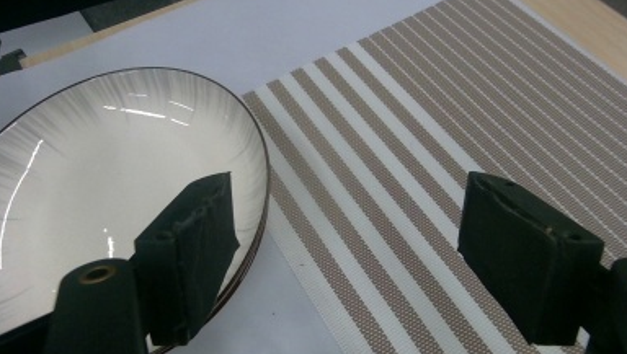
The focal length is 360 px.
(1) In this picture, how far from the camera is the spot at (38,12)?
Solution: Roughly 40.7 inches from the viewpoint.
(2) Farther one, the spot at (252,292) or the spot at (185,318)?
Solution: Probably the spot at (252,292).
(3) Between the spot at (480,297) and the spot at (593,155), which is nearer the lens?
Solution: The spot at (480,297) is closest.
